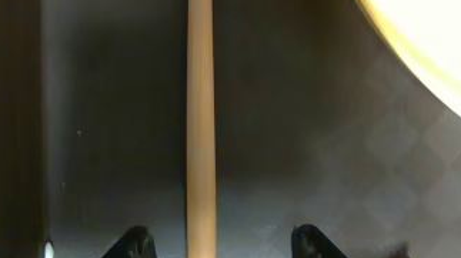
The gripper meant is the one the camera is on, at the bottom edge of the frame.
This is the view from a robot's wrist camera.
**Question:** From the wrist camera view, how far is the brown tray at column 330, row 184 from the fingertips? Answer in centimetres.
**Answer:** 4.2 centimetres.

